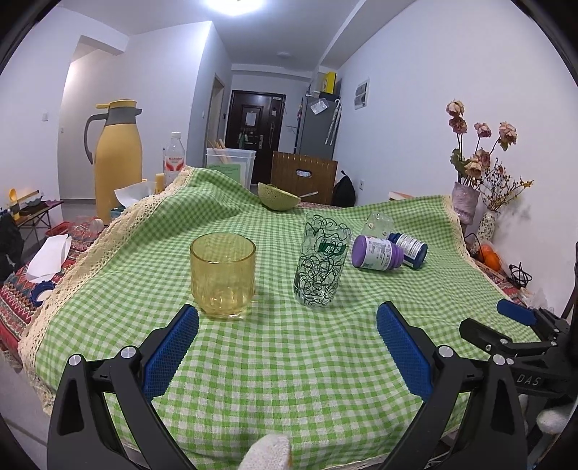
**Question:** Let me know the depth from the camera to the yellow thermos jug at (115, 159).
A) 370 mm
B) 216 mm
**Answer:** A) 370 mm

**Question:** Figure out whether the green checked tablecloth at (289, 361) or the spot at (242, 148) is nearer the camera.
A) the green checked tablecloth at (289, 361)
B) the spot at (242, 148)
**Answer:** A) the green checked tablecloth at (289, 361)

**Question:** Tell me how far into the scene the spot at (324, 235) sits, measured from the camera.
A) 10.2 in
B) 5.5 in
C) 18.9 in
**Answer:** A) 10.2 in

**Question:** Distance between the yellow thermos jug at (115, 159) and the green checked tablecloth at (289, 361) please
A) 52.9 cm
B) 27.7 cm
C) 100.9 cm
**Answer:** A) 52.9 cm

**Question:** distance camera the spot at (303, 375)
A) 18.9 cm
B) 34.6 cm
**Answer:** A) 18.9 cm

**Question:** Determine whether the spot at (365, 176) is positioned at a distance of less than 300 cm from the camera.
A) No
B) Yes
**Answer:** B) Yes

